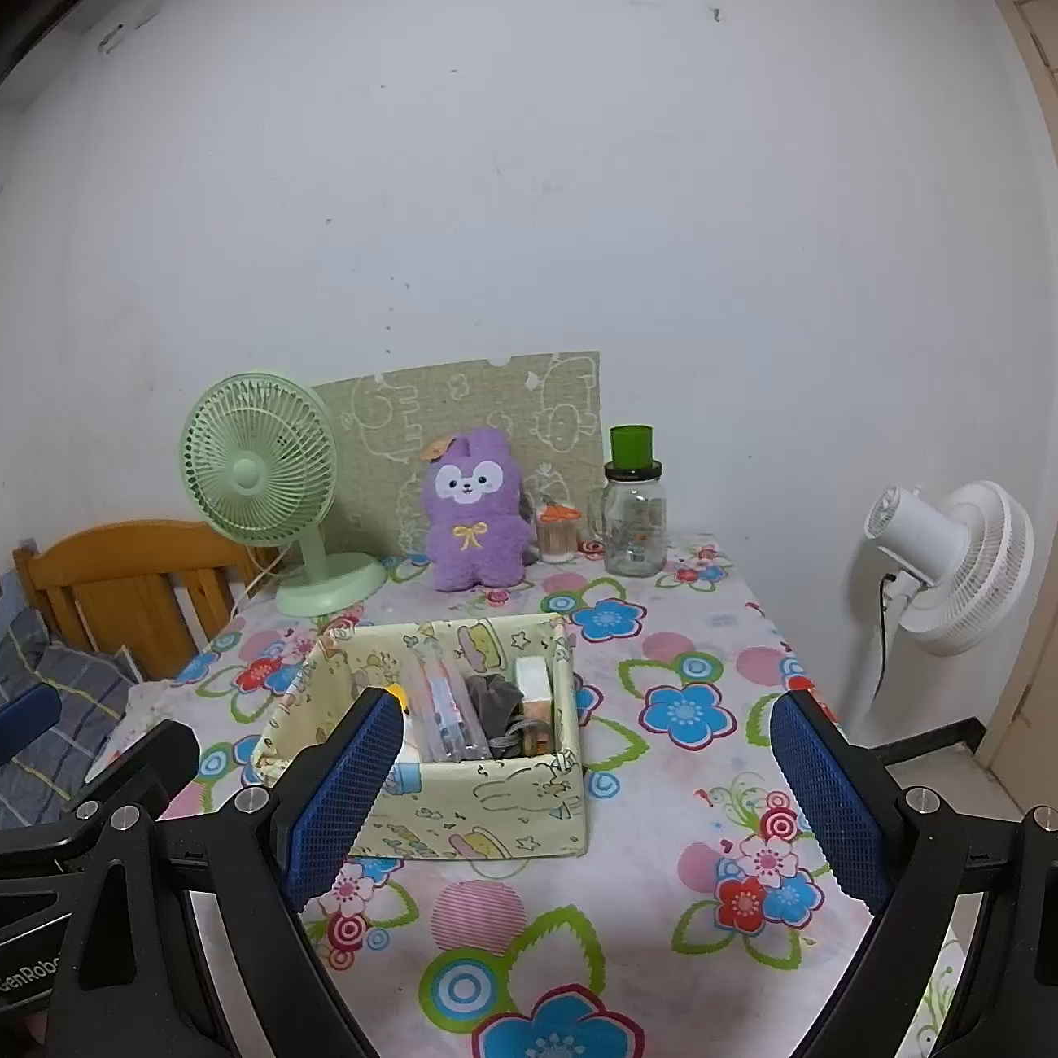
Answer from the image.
With left and right reversed by mistake, which of the purple plush animal or the white floor fan would be picked as 'the one on the right'?
1. the white floor fan 2. the purple plush animal
Answer:
2
Which object has less sideways clearance from the picture's left border, the purple plush animal or the white floor fan?
1. the purple plush animal 2. the white floor fan
Answer:
1
